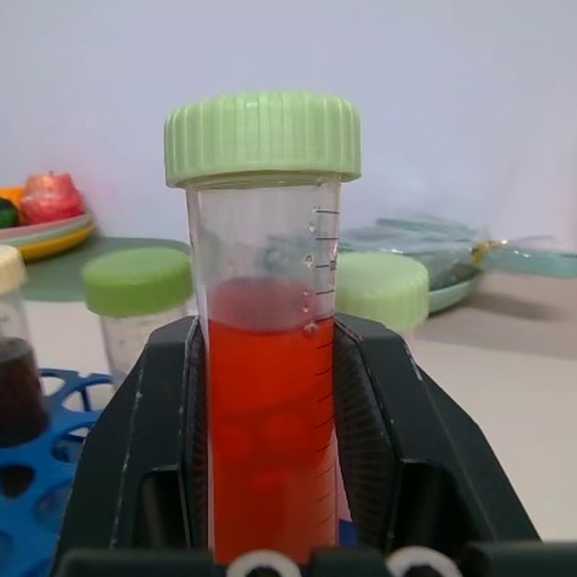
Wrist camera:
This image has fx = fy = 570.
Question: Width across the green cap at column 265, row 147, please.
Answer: 0.4 in

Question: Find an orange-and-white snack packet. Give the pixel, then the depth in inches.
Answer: No orange-and-white snack packet in this image

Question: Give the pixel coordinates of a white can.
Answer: No white can in this image

